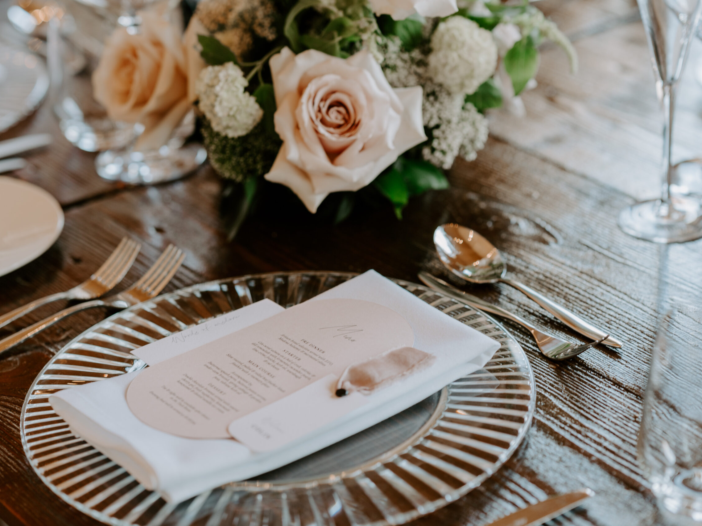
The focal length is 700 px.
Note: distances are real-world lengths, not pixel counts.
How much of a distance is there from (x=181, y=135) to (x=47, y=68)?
1.30 ft

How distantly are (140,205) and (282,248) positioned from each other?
0.22 m

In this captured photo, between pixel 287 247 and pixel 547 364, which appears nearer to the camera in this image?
pixel 547 364

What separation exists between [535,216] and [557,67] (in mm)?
503

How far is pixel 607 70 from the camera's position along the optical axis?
3.92ft

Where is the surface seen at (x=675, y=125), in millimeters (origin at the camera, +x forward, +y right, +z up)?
(1021, 470, 199)

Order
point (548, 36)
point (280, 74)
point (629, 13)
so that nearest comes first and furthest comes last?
point (280, 74), point (548, 36), point (629, 13)

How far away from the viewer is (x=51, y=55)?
107 cm

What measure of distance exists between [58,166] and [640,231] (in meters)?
0.77

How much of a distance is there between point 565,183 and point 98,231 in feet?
1.90

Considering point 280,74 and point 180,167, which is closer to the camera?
point 280,74

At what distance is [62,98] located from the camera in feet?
3.56

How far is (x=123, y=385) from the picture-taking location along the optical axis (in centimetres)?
51

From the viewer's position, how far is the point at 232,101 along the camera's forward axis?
0.72m

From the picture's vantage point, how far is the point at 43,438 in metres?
0.49

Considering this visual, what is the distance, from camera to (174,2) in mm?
1072

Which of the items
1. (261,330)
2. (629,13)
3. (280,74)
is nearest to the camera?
(261,330)

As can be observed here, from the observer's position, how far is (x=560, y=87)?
3.74 feet

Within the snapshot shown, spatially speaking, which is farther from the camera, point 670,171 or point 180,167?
point 180,167

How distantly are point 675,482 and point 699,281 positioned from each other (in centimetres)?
31

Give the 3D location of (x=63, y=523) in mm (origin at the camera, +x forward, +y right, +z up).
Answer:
(468, -192, -174)

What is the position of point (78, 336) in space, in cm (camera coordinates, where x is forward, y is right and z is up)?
(60, -23, -6)

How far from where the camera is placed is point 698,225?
0.78 m
